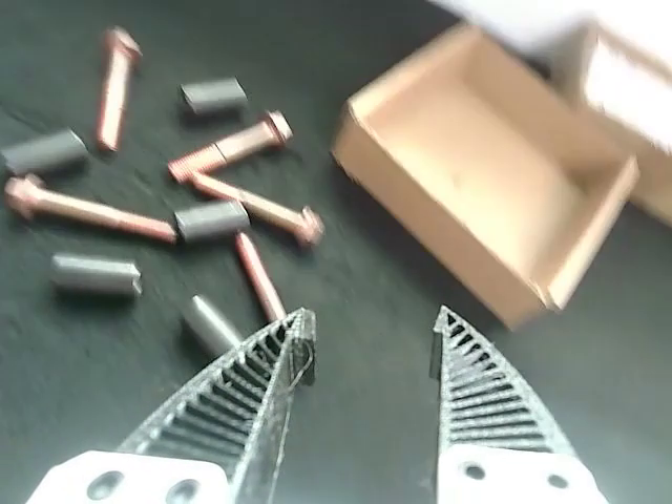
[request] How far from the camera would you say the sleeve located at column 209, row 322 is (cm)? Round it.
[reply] Roughly 22 centimeters
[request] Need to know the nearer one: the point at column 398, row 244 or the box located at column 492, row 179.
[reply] The point at column 398, row 244
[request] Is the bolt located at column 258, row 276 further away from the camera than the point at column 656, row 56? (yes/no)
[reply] No
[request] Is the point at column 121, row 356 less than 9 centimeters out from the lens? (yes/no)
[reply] No
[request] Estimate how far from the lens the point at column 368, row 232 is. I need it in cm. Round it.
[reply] Roughly 29 centimeters
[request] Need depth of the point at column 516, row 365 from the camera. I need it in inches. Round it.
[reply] Roughly 11 inches
